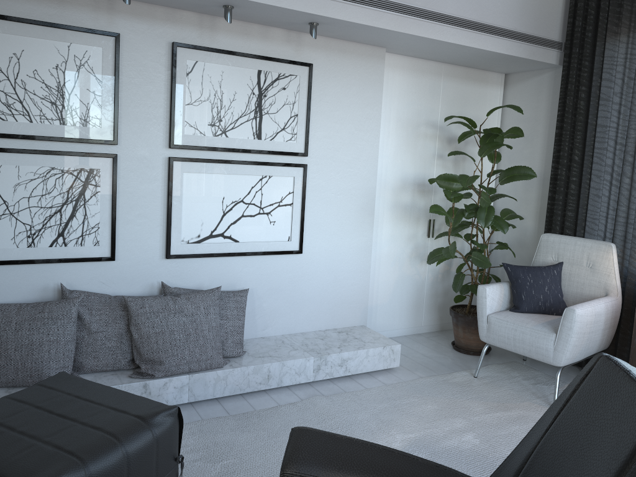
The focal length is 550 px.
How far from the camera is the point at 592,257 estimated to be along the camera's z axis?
3131 mm

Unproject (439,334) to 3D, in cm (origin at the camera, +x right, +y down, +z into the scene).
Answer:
(87, 84, 393)

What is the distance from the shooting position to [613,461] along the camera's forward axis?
0.94 metres

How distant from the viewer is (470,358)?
3.47 metres

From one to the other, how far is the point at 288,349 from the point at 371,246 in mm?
873

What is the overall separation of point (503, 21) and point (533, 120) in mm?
825

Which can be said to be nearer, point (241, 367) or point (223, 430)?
point (223, 430)

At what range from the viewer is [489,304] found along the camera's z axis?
3.10 metres

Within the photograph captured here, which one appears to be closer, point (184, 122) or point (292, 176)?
point (184, 122)

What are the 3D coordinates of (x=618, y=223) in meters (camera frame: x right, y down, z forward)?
(1.69, 0.04, 3.10)

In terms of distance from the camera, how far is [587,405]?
1.11 meters

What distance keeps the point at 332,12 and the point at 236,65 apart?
570 millimetres

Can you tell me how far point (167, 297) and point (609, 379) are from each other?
6.72ft

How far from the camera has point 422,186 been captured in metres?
3.76

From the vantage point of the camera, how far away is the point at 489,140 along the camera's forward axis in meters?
3.38

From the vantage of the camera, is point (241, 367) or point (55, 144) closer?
point (55, 144)

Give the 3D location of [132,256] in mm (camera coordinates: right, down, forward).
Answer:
(-929, 199, 2759)

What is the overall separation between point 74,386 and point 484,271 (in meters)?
2.58

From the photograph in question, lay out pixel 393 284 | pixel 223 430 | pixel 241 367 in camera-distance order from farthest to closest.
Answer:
pixel 393 284 → pixel 241 367 → pixel 223 430

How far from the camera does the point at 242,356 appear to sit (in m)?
2.85

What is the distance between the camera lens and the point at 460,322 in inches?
139

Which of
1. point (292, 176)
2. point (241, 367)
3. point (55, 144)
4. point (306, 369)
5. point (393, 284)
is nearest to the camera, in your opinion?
point (55, 144)

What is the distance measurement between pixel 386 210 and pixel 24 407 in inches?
96.4
